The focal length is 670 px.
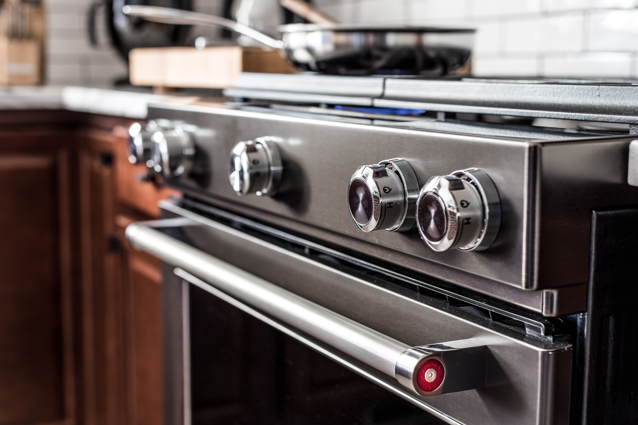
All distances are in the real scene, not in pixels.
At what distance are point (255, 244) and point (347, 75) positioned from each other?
0.63ft

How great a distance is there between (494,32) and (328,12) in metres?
0.62

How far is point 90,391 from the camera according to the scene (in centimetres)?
158

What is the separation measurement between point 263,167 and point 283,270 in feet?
0.31

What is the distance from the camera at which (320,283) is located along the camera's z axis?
0.54m

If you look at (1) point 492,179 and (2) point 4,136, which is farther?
(2) point 4,136

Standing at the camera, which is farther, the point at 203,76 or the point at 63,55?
the point at 63,55

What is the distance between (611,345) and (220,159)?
437 mm

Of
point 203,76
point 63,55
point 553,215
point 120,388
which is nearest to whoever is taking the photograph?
point 553,215

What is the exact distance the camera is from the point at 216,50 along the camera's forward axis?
3.32ft

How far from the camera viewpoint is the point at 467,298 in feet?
1.37

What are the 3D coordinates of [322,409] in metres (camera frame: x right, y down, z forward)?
(0.00, 0.17, 0.57)

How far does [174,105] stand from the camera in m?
0.80

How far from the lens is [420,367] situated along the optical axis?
38cm

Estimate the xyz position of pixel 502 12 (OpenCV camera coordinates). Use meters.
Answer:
(0.33, -0.36, 1.22)

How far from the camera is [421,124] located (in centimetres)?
48

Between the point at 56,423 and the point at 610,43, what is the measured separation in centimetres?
148

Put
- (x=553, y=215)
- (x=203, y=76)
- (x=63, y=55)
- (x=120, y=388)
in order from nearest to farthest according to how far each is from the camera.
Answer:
1. (x=553, y=215)
2. (x=203, y=76)
3. (x=120, y=388)
4. (x=63, y=55)

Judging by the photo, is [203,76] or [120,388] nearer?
[203,76]

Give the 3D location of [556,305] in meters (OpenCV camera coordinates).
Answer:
(0.12, 0.05, 0.35)

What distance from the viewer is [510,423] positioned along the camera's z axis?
0.38 m

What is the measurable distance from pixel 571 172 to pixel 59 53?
2.05 metres

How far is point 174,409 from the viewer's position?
0.85 meters
